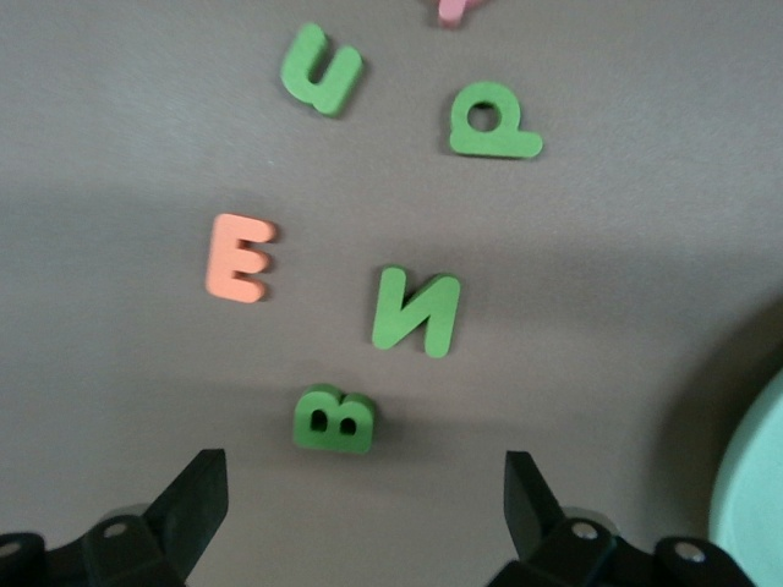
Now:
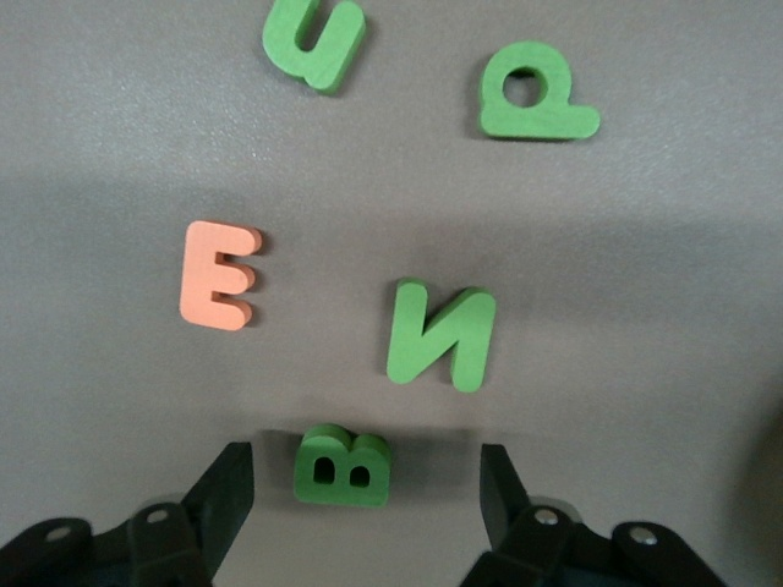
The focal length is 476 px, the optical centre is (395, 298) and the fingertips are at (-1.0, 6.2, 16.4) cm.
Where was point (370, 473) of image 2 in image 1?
[356, 424]
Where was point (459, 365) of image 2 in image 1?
[430, 335]
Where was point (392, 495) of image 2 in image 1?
[374, 443]
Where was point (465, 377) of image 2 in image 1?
[435, 345]
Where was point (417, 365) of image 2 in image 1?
[397, 334]
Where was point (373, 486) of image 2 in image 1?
[359, 435]
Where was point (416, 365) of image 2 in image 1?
[396, 334]
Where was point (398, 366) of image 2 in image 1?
[381, 335]
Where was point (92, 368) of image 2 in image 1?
[130, 333]
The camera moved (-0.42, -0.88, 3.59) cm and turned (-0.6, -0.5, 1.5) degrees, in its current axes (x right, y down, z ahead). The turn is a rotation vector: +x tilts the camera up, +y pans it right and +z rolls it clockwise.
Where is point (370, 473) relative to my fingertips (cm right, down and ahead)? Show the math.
In image 1: (356, 424)
Lens distortion: small
Without the rotation = (356, 424) rotated by (0.6, 0.5, -1.5) degrees = (364, 420)
Disparity in y = 420 − 473 = -53 px
Pixels from centre = 420 − 298 = 122 px
Depth = (focal length × move down − pixels from centre × move ahead) / disparity = (476 × (-0.88) − 122 × 3.59) / (-53) = (-418.88 − 437.98) / (-53) = -856.86 / (-53) = 16.2 cm
Right of the camera = (x − centre x) × depth / focal length = (370 − 395) × 16.2 / 476 = -0.9 cm
Down from the camera = (y − centre y) × depth / focal length = (473 − 298) × 16.2 / 476 = 6.0 cm
From the fingertips = (right, down, depth) − fingertips = (-0.9, 6.0, 16.2) − (-1.0, 6.2, 16.4) = (0.1, -0.2, -0.2) cm
Between the fingers? yes
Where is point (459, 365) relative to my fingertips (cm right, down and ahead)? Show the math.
In image 1: (430, 335)
Lens distortion: small
Without the rotation = (430, 335) rotated by (0.6, 0.5, -1.5) degrees = (435, 329)
Disparity in y = 329 − 365 = -36 px
Pixels from centre = 329 − 298 = 31 px
Depth = (focal length × move down − pixels from centre × move ahead) / disparity = (476 × (-0.88) − 31 × 3.59) / (-36) = (-418.88 − 111.29) / (-36) = -530.17 / (-36) = 14.7 cm
Right of the camera = (x − centre x) × depth / focal length = (459 − 395) × 14.7 / 476 = 2.0 cm
Down from the camera = (y − centre y) × depth / focal length = (365 − 298) × 14.7 / 476 = 2.1 cm
From the fingertips = (right, down, depth) − fingertips = (2.0, 2.1, 14.7) − (-1.0, 6.2, 16.4) = (3.0, -4.1, -1.7) cm
Between the fingers? no
